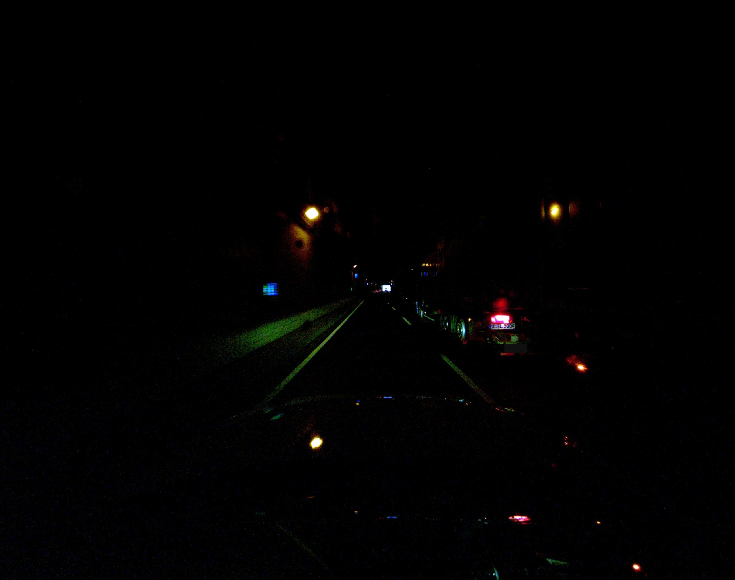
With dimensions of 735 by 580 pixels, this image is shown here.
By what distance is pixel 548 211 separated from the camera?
11.0ft

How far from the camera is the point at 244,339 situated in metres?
5.66

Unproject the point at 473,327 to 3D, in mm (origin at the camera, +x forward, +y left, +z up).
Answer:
(6507, -2384, -907)

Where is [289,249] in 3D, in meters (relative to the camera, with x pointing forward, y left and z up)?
(8.66, 2.61, 1.20)

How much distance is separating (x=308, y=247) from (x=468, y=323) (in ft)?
23.6

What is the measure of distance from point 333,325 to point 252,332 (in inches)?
240

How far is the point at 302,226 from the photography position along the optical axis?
10.2 metres

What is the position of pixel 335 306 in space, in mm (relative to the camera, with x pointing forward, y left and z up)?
(18681, 2544, -1191)

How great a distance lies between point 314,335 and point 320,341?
59 cm

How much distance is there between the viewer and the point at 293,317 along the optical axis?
910cm

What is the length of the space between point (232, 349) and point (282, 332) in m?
2.77

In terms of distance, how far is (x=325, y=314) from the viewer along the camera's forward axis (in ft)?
49.5

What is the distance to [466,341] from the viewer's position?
6911mm

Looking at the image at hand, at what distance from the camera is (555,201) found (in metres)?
3.24

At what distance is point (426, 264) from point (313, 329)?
200 inches

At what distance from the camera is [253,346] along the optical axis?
6069 millimetres

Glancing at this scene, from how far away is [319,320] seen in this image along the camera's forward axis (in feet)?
40.5

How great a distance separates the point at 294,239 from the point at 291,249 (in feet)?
1.36
